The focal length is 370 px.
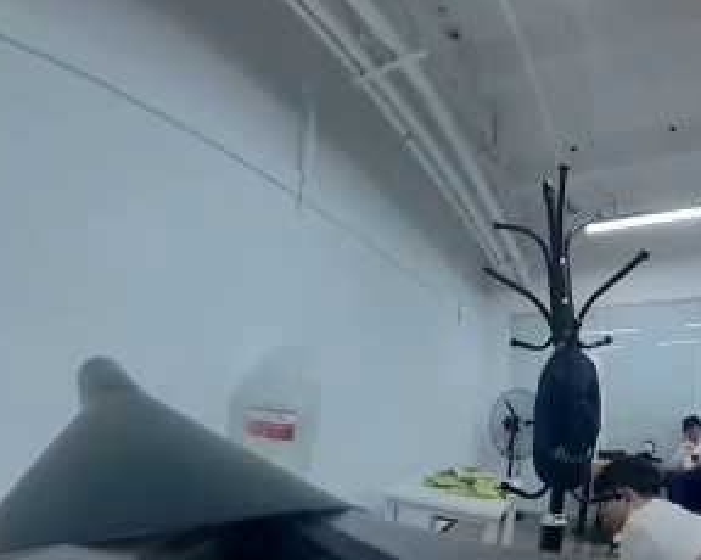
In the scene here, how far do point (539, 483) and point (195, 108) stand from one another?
483.1 centimetres

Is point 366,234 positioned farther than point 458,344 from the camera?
No

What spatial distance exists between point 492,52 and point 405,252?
5.949 feet

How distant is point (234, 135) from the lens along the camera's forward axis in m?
1.474

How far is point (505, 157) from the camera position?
403.4 centimetres

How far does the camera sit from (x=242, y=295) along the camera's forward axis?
1.375 m

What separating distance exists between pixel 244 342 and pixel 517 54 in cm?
310.6

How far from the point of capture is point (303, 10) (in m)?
1.430

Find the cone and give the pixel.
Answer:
(152, 466)

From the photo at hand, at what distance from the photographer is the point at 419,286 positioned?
2.932 m

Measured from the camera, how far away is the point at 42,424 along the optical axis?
0.693 metres

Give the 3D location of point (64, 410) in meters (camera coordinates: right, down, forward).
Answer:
(-0.755, 0.353, 0.751)

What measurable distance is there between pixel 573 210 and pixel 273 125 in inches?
148.94

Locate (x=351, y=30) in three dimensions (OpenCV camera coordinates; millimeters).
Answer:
(58, -1161, 1587)

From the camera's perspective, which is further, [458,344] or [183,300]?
[458,344]

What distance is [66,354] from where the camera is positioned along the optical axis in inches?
30.98

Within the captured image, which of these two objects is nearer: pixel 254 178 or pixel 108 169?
pixel 108 169

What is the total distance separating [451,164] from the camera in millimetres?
2569
